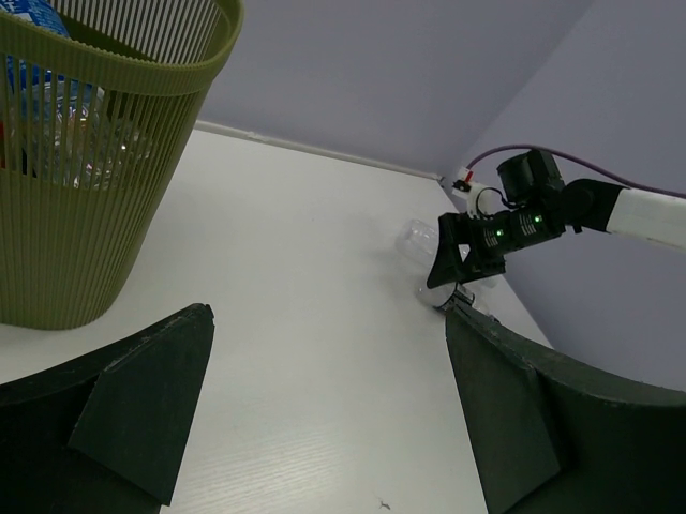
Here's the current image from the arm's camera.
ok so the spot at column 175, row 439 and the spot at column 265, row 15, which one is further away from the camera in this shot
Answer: The farther one is the spot at column 265, row 15.
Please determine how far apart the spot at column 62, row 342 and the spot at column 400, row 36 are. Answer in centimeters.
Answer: It's about 71.8 cm.
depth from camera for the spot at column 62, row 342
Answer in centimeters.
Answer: Roughly 38.8 cm.
